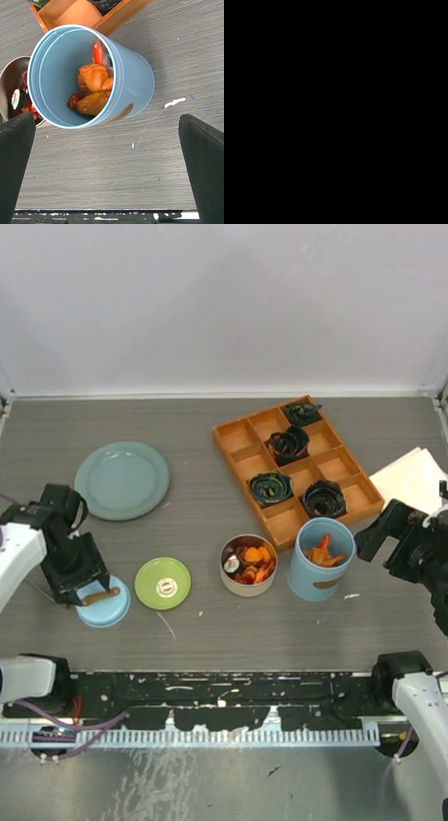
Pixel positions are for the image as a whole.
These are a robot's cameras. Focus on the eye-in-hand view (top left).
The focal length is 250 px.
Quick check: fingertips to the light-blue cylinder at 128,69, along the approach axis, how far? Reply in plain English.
102 millimeters.

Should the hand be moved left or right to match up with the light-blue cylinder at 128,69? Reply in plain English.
It's right for the light-blue cylinder at 128,69.

